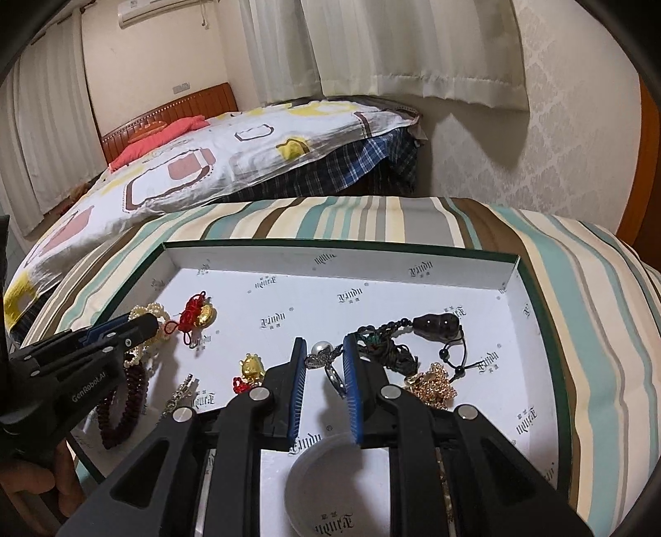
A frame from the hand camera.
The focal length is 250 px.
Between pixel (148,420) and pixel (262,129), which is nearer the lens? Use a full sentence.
For pixel (262,129) versus pixel (148,420), closer to the camera is pixel (148,420).
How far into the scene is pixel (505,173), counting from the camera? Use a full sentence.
By my estimate, pixel (505,173) is 0.541 m from the camera.
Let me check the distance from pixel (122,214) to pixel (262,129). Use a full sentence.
Taking depth into account, pixel (122,214) and pixel (262,129) are 0.465 m apart.
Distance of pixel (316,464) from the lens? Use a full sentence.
Looking through the camera, pixel (316,464) is about 0.105 m away.
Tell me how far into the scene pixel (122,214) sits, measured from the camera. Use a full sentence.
Pixel (122,214) sits 0.433 m from the camera.
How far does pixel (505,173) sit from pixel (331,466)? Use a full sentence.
The vector from pixel (331,466) to pixel (505,173) has a length of 0.800 m.
